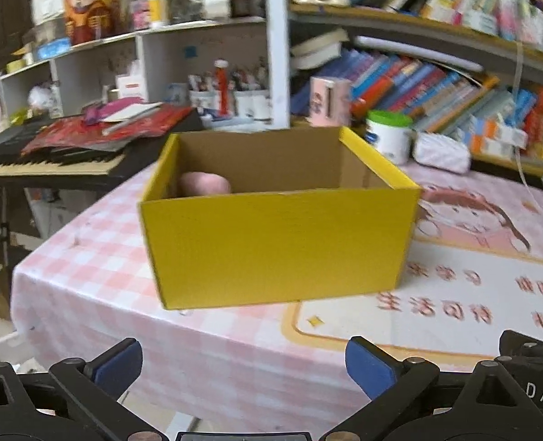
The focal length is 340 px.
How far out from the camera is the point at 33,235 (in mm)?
1773

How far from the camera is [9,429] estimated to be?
0.146ft

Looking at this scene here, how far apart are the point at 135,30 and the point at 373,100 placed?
70.2 centimetres

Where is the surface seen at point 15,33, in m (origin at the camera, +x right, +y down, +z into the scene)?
(-1.238, -1.005, 1.138)

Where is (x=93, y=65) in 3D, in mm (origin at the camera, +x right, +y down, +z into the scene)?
(-674, -629, 1092)

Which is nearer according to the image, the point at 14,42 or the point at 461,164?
the point at 461,164

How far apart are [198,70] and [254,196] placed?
3.205 feet

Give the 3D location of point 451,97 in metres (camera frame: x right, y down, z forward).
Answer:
(0.450, -0.316, 0.719)

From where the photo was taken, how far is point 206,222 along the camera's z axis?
0.269m

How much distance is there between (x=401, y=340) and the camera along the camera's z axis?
0.282 metres

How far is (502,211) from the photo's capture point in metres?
0.522

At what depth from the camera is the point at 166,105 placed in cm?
85.4

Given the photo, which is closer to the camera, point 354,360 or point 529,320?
point 354,360

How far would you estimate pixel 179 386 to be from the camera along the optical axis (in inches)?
13.90

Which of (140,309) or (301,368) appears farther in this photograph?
(140,309)

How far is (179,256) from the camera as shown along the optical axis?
0.926 feet

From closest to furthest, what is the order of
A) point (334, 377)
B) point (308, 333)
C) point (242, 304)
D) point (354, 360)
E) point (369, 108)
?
point (354, 360) → point (334, 377) → point (308, 333) → point (242, 304) → point (369, 108)

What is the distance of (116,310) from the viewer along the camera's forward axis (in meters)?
0.318

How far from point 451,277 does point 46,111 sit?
1.420 meters

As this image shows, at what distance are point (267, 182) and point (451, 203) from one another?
326 mm

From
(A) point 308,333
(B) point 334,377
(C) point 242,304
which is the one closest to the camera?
(B) point 334,377

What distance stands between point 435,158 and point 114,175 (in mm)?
662

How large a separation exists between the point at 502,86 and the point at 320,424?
86.5 centimetres
